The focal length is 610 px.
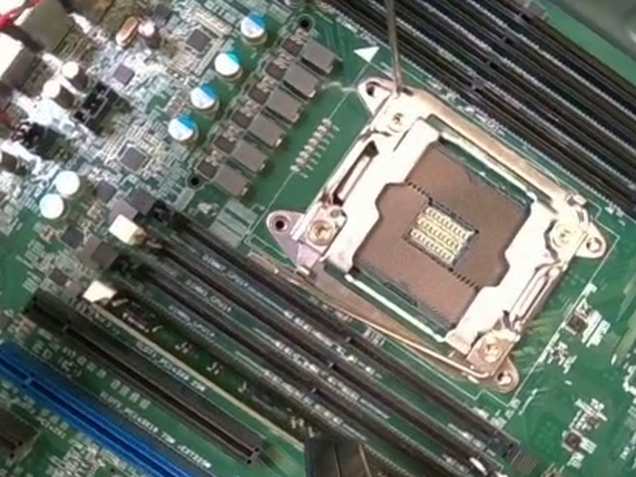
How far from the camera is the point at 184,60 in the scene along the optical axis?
0.207 metres

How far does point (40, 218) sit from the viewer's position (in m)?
0.203

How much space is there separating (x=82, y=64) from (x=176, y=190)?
5.5 centimetres

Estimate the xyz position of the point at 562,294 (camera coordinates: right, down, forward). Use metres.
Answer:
(0.086, 0.019, 0.218)

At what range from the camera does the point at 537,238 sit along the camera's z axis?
0.697 ft

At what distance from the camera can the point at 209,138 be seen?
0.680 feet

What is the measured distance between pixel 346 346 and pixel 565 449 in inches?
3.41

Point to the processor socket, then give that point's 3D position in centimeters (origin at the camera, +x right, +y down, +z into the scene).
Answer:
[437, 229], at (4.1, -0.3, 21.4)

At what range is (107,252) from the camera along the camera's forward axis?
18.5cm

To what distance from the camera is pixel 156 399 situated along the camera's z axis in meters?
0.195

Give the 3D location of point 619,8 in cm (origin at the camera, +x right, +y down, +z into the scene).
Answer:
(10.0, -7.7, 20.4)

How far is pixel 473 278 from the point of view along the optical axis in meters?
0.213

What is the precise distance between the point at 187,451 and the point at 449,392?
0.304 ft

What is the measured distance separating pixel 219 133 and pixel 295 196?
0.111 ft

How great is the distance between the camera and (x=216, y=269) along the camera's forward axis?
20.6 cm
